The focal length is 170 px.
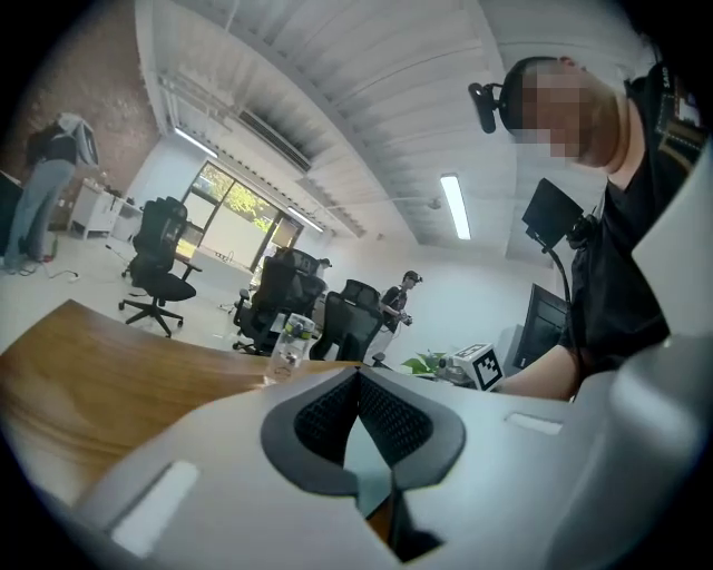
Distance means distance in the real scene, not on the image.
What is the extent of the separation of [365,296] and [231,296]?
3.388 m

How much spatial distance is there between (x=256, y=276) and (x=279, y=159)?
11.317 ft

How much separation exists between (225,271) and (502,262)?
5.637 m

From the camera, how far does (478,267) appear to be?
8.778ft

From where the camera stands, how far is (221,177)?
3362mm

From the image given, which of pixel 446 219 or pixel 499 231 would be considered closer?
pixel 499 231

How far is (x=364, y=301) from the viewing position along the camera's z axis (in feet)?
4.077

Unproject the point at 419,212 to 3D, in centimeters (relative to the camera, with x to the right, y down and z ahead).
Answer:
(116.4, -129.8, 283.1)

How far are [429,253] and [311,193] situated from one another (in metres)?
2.883

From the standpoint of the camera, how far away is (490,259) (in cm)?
258.3

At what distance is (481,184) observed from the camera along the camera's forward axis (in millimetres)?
1638

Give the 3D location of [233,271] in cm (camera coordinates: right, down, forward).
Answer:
(-282.3, -27.4, 338.4)

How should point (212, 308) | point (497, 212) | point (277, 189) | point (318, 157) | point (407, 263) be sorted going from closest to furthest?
point (497, 212) → point (212, 308) → point (318, 157) → point (407, 263) → point (277, 189)

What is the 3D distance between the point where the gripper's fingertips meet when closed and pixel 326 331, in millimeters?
1332

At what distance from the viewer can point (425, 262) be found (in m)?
3.360

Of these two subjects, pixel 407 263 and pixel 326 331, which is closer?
pixel 326 331

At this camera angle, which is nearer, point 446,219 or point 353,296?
point 353,296

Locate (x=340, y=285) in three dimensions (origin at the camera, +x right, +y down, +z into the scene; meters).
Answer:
(-0.416, 0.072, 4.532)

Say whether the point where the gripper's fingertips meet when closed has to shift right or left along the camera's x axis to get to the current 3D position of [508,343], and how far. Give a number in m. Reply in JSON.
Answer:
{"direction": "right", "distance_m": 1.973}

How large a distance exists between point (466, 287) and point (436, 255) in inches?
36.49

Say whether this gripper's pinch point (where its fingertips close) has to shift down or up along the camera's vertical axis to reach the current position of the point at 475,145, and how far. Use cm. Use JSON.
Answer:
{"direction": "up", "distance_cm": 150.2}

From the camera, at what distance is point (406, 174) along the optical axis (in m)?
2.143

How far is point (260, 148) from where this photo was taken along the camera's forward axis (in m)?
2.091

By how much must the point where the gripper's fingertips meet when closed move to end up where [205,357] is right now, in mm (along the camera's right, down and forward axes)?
(-352, 119, 180)

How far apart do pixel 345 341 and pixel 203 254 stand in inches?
145.11

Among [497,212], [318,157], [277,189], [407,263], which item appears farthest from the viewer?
[277,189]

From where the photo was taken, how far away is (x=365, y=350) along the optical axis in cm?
123.5
